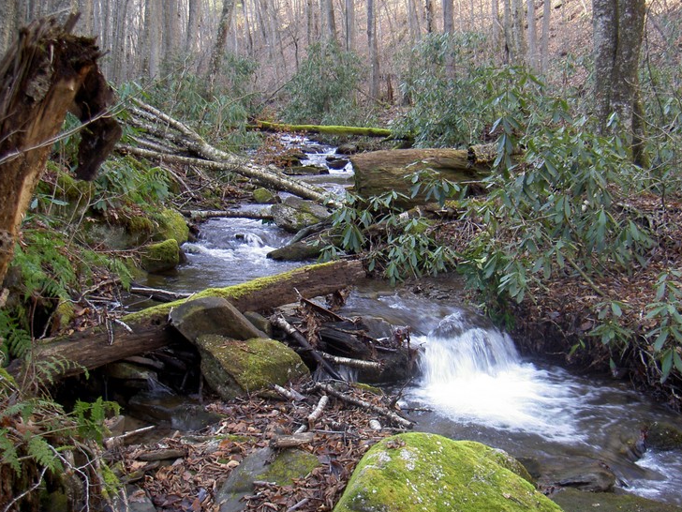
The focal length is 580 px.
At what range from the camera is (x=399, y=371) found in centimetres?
614

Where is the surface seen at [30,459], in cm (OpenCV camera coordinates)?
(-149, 98, 280)

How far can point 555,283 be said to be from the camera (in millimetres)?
6814

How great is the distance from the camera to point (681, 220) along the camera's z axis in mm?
7490

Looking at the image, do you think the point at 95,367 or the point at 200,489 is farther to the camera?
the point at 95,367

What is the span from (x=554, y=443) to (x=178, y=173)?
8146mm

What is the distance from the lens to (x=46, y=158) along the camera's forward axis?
272 centimetres

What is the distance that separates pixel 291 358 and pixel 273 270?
12.8 ft

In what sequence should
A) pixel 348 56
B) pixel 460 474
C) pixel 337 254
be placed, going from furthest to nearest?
pixel 348 56, pixel 337 254, pixel 460 474

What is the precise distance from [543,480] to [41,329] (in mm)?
4123

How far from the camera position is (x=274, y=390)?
189 inches

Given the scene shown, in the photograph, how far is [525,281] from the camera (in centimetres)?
566

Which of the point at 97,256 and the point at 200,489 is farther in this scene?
the point at 97,256

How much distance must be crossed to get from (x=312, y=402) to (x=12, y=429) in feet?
7.89

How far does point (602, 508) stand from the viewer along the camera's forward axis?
371 cm

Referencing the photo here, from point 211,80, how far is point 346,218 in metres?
9.06

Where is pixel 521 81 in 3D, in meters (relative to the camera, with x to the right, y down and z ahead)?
(2.11, -2.04, 6.79)

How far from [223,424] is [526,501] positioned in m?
2.37

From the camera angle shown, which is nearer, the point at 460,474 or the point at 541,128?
the point at 460,474

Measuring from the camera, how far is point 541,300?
6701mm

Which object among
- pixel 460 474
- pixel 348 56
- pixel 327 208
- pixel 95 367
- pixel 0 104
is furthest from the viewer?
pixel 348 56

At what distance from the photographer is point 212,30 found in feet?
133

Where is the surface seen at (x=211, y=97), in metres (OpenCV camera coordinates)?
(-3.27, -3.98, 14.78)
